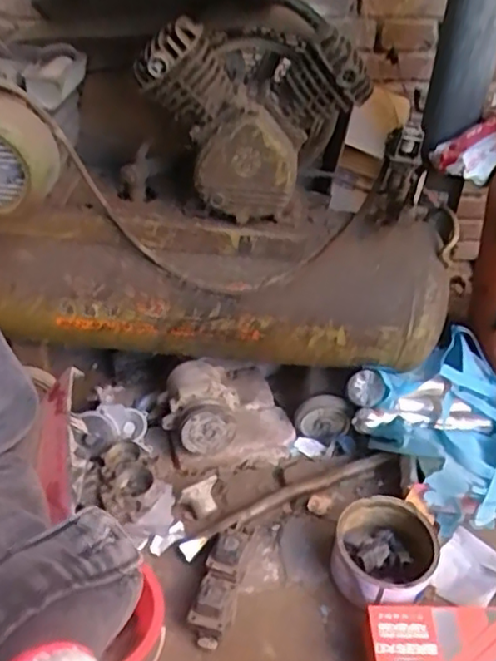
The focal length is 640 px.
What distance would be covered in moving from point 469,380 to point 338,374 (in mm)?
248

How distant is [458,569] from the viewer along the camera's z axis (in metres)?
1.006

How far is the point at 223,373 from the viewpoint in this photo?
1210mm

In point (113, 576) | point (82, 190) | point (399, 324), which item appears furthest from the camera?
point (399, 324)

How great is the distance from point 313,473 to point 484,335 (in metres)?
0.459

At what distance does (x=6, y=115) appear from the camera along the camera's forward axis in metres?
0.875

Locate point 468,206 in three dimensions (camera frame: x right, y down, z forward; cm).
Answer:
(51.5, -28.9, 150.0)

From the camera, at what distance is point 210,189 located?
3.153 ft

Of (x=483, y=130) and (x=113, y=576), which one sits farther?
(x=483, y=130)

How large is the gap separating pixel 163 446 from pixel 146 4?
74.5 cm

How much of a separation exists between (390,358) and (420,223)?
23.8 centimetres

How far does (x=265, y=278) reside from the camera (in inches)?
40.89

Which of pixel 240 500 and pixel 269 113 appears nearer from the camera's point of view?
pixel 269 113

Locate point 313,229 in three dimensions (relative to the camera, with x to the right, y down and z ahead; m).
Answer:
(0.106, -0.165, 1.042)

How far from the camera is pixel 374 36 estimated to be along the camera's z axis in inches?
42.86

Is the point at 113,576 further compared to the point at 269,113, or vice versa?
the point at 269,113

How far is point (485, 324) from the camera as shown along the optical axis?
4.184 ft

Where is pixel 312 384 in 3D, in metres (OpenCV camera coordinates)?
(0.127, 0.107, 1.264)

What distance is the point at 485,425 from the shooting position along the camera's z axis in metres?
1.185

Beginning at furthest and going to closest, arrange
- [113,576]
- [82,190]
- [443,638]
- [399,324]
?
[399,324] > [82,190] > [443,638] > [113,576]

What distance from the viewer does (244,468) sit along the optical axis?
1.147 m

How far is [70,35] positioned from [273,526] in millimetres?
841

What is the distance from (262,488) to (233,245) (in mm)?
434
